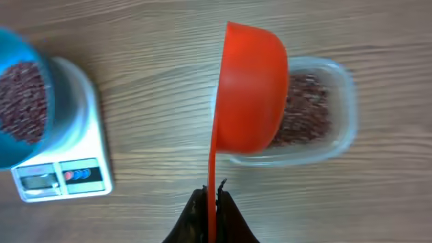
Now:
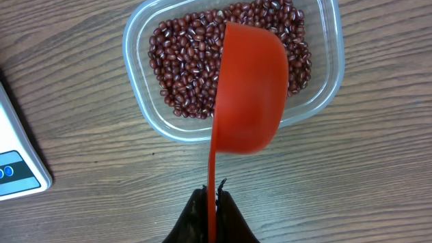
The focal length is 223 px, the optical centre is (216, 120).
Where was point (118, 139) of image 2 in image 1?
[175, 159]
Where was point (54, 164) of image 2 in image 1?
[118, 173]
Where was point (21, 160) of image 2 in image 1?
[97, 166]
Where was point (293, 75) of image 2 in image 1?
[317, 127]
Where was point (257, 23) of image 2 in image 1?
[294, 90]
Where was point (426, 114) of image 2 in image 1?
[410, 166]
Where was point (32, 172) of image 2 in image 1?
[102, 177]
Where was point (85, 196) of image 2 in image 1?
[136, 203]
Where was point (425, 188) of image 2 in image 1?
[413, 227]
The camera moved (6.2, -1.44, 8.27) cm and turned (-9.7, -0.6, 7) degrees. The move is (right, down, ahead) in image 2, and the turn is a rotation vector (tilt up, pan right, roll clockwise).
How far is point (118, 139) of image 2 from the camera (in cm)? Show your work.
In image 1: (175, 159)
Lens distortion: small
Without the rotation = (175, 159) rotated by (9.7, 0.6, -7) degrees = (181, 125)
Parallax in x = 181 − 118 = 63 px
Pixels from centre = 181 − 216 = -35 px
Depth = (focal length × move right − pixels from centre × move ahead) / parallax = (223 × 6.2 − (-35) × 8.27) / 63 = (1382.6 − (-289.45)) / 63 = 1672.05 / 63 = 26.5 cm
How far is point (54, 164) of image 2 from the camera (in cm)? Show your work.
In image 1: (118, 173)
Lens distortion: small
Without the rotation = (118, 173) rotated by (9.7, 0.6, -7) degrees = (128, 145)
Parallax in x = 128 − 54 = 74 px
Pixels from centre = 128 − 216 = -88 px
Depth = (focal length × move right − pixels from centre × move ahead) / parallax = (223 × 6.2 − (-88) × 8.27) / 74 = (1382.6 − (-727.76)) / 74 = 2110.36 / 74 = 28.5 cm
